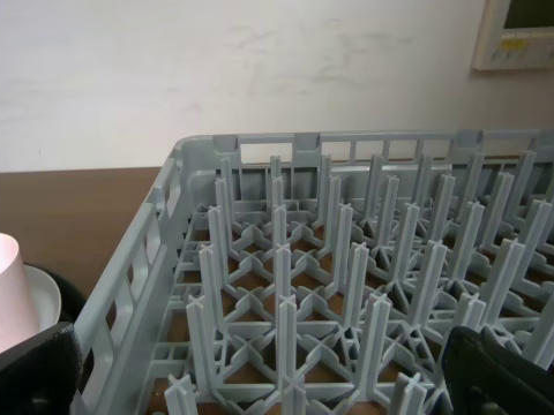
What depth does the camera see the spot at [112, 357] at? Say it as you would aloud. two hundred twelve millimetres
What depth does the camera see the spot at [209, 127] at? Say it as you would aloud. five hundred ninety-five millimetres
What depth does the camera see the spot at [329, 271] at? Say it as you would aloud. three hundred sixty-seven millimetres
What depth does the camera see the spot at [339, 269] at? Say it as you would aloud. three hundred thirty-eight millimetres
What depth does the camera see the spot at [135, 135] at? Say it as you would aloud. five hundred ninety-two millimetres
